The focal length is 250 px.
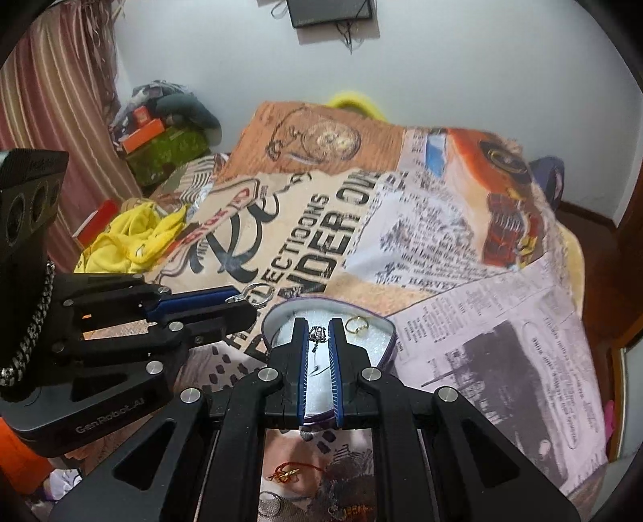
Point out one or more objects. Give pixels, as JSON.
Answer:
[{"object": "small silver pendant", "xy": [317, 334]}]

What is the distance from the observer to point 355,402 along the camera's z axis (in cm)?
6.9

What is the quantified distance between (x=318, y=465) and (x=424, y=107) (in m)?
1.399

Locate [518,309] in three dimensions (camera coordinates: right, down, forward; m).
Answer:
(0.190, 0.041, 0.169)

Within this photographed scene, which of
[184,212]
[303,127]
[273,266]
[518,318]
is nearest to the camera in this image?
[518,318]

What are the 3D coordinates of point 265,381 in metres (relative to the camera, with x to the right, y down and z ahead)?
(-0.016, 0.038, 0.074)

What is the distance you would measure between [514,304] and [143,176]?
1930 millimetres

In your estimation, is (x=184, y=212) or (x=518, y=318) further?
(x=184, y=212)

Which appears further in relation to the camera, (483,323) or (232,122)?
(232,122)

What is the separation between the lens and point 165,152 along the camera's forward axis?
1.226 metres

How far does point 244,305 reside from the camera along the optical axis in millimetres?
135

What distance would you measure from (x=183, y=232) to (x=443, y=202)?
48.1cm

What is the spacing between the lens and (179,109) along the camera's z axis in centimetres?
115.4

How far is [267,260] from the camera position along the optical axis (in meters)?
0.271

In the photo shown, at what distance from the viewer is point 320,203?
12.03 inches

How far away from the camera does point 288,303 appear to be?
202 mm

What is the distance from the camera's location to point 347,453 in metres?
0.129

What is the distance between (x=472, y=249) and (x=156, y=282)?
0.368 metres
